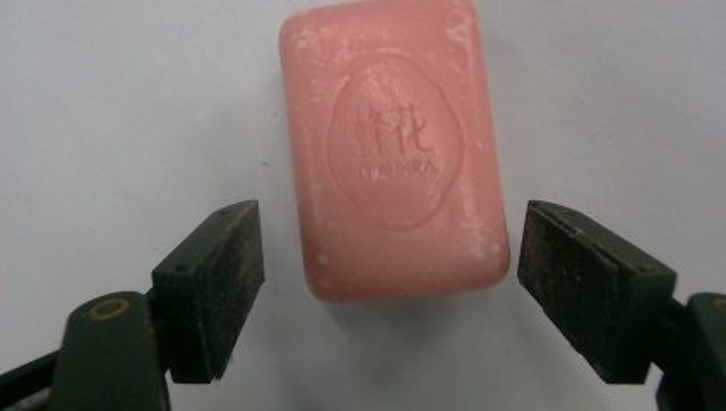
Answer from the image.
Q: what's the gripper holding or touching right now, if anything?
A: it isn't holding or touching anything.
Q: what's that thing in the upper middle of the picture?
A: a pink bar of soap
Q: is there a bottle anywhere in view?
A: no, there isn't
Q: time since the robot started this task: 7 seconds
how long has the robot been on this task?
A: it's been on it for 7 seconds.
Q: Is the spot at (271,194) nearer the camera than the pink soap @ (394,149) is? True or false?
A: false
